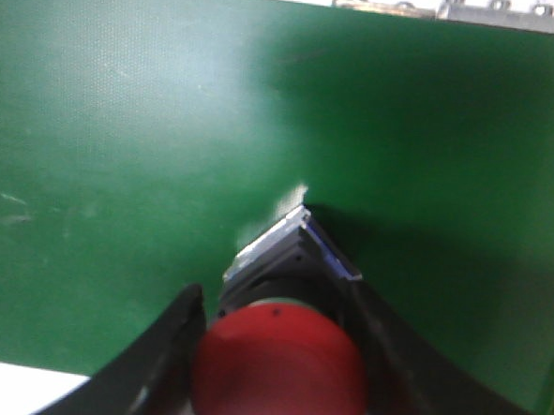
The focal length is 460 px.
Please report the distance between the lens and the green belt at 120,148.
16.1 centimetres.
In the actual world, the red button at 278,370 is how far from pixel 86,405?
3.3 centimetres.
The red button at 278,370 — depth?
8.5 centimetres.
How far is it from the green belt at 120,148 over to pixel 105,399?
10.9 centimetres.
Is pixel 246,385 nearer the camera than pixel 96,341, or is it the reverse?
Pixel 246,385.
